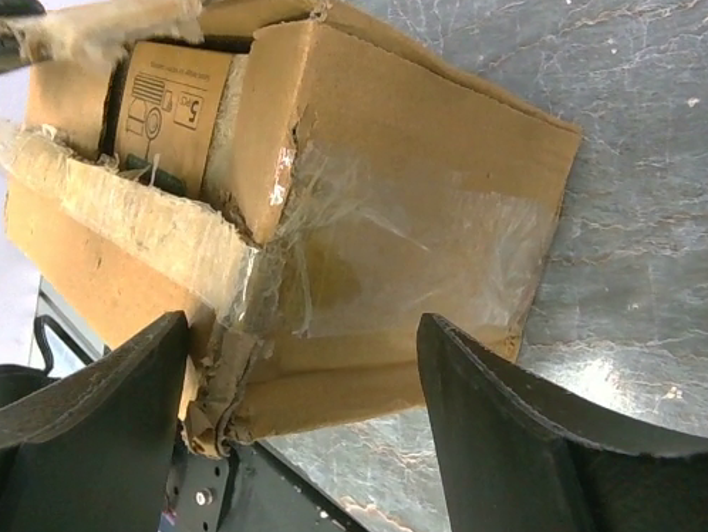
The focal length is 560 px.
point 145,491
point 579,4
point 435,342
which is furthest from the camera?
point 579,4

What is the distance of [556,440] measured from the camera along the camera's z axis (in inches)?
2.84

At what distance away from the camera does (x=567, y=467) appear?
0.068 m

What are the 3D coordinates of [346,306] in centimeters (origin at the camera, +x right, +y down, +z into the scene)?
(-0.2, 1.1, 14.7)

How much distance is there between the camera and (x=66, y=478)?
0.072 m

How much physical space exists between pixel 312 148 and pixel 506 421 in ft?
0.232

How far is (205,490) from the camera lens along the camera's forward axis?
35.9 centimetres

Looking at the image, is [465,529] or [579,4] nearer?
[465,529]

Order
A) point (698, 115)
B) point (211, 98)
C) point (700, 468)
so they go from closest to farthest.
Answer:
point (700, 468) → point (211, 98) → point (698, 115)

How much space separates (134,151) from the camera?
18.6 centimetres

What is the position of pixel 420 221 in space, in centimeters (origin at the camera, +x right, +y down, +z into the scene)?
(1.8, -1.3, 15.8)

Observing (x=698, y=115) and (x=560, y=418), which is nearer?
(x=560, y=418)

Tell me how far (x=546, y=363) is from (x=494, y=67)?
125 millimetres

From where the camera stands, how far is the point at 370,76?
0.130 m

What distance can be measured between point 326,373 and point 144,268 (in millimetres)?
63

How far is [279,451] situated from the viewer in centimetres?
32.9

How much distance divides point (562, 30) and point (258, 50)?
0.141 m

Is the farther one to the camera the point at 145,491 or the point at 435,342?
the point at 435,342

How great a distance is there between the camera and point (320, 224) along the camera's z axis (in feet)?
0.438

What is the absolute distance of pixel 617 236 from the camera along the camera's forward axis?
20.5 centimetres

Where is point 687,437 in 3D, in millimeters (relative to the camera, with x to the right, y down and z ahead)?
(43, 22, 75)

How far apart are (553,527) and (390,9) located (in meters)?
0.264

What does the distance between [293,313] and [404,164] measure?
49mm
